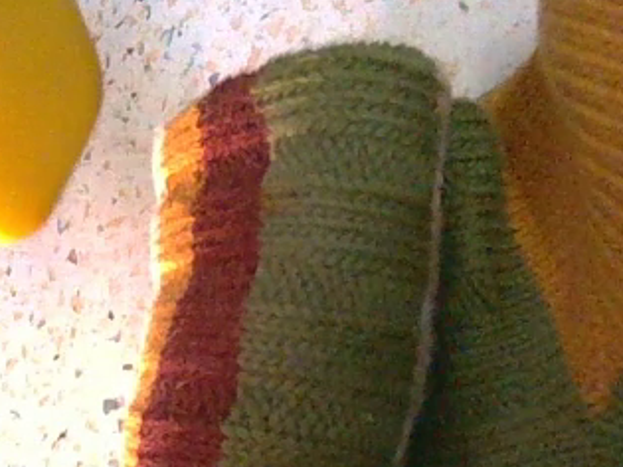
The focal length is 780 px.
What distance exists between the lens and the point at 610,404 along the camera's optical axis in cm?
8.1

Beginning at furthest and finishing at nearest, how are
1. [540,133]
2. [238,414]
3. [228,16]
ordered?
[228,16] > [540,133] > [238,414]

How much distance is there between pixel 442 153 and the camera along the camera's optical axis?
0.09 metres

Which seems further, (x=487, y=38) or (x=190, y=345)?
(x=487, y=38)

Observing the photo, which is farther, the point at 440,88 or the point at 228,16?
the point at 228,16

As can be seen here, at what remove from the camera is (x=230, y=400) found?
7.2 centimetres

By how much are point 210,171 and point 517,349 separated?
0.04 metres

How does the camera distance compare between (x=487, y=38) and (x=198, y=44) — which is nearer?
(x=487, y=38)

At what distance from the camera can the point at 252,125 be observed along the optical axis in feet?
0.27

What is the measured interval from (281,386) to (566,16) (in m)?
0.05

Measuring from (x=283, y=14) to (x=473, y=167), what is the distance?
0.05m

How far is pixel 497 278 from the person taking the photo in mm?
91

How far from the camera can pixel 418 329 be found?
0.260 ft

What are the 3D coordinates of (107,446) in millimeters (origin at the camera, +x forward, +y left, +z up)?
(134, 37, -38)

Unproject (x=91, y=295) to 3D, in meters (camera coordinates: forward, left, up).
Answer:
(0.145, 0.042, -0.012)

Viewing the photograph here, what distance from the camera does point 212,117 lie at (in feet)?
0.28

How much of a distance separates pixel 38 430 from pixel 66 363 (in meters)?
0.01

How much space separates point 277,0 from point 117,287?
5.7 centimetres

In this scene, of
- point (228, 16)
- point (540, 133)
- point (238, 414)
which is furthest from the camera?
point (228, 16)

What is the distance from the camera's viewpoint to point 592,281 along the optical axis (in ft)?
0.28

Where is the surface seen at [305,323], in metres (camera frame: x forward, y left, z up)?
(0.074, 0.001, -0.009)

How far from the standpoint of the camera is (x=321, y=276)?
0.07m
